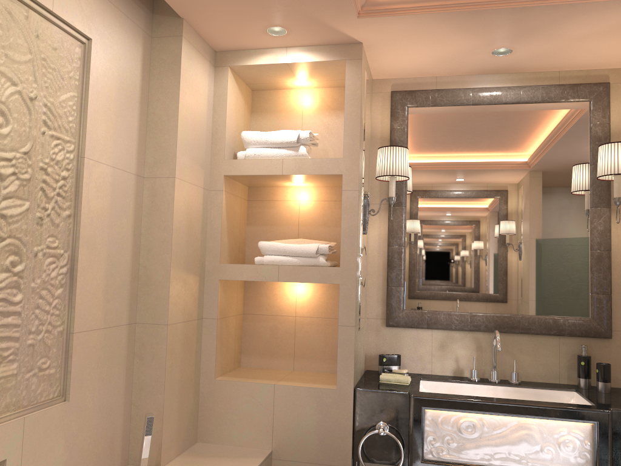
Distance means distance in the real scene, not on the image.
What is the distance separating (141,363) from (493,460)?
5.17 ft

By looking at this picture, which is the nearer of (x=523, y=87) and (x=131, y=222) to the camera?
(x=131, y=222)

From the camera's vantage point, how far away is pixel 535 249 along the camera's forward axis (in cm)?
281

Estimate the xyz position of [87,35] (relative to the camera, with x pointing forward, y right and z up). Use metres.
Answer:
(1.98, -0.82, 0.73)

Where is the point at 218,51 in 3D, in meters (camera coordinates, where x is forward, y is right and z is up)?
(2.76, -0.48, 0.93)

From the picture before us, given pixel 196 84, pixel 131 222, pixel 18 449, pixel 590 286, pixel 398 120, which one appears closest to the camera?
pixel 18 449

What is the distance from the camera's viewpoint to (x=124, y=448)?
2.26 meters

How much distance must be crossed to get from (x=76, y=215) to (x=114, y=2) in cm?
88

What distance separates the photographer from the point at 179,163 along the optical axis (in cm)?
239

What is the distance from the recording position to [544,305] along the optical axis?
2782 mm

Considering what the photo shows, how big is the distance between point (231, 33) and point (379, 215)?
1235 mm

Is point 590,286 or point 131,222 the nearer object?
point 131,222

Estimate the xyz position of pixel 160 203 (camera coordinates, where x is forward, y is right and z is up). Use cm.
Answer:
(236, -66, 13)

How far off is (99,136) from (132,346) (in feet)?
2.95

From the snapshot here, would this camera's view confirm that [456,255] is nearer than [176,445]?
No

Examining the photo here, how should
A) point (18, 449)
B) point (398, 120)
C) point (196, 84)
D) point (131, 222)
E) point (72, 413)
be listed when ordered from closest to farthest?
point (18, 449) < point (72, 413) < point (131, 222) < point (196, 84) < point (398, 120)

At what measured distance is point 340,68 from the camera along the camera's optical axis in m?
2.73

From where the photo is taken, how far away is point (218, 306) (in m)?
2.67

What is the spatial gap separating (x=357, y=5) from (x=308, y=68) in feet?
1.70

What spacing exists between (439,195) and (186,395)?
1.66 meters

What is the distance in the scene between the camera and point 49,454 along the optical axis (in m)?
1.82

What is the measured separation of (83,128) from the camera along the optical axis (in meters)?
1.98

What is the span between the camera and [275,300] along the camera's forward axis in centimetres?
298
